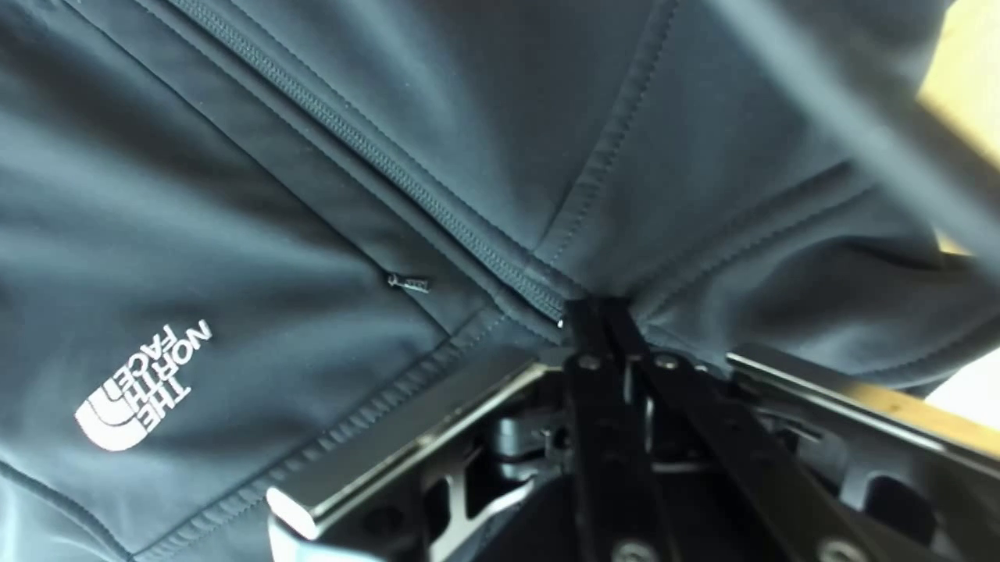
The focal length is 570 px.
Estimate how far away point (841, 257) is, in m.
0.168
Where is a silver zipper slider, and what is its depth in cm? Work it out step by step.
Pixel: (411, 283)
Edge pixels: (387, 278), (429, 287)
Size in the image = √((429 - 387)² + (287 - 278)²) = 43 px
Actual size ≈ 1.4 cm
Depth = focal length × actual size / size in the image = 570 × 1.4 / 43 = 18.6 cm
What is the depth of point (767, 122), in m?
0.161
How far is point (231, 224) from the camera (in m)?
0.193
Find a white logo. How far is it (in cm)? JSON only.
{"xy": [126, 407], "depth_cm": 21.1}
